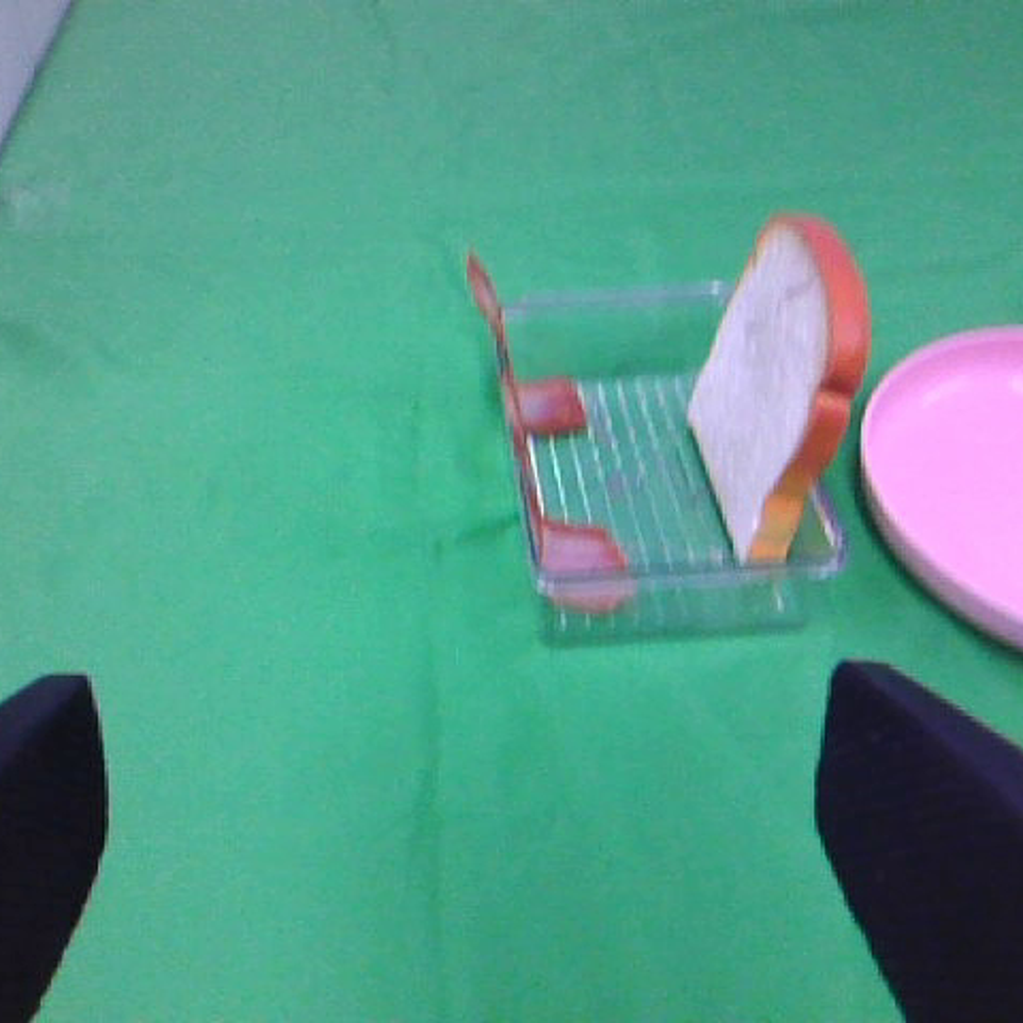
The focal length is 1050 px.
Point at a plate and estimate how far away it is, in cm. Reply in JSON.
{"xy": [1004, 431], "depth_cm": 54.7}
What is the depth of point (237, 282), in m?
0.66
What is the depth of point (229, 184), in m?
0.74
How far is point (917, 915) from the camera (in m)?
0.10
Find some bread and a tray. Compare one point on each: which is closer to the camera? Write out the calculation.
Bread: at (776, 384), depth ≈ 46.1 cm
Tray: at (582, 446), depth ≈ 55.5 cm
Compare the depths: 46.1 < 55.5
Closer: bread
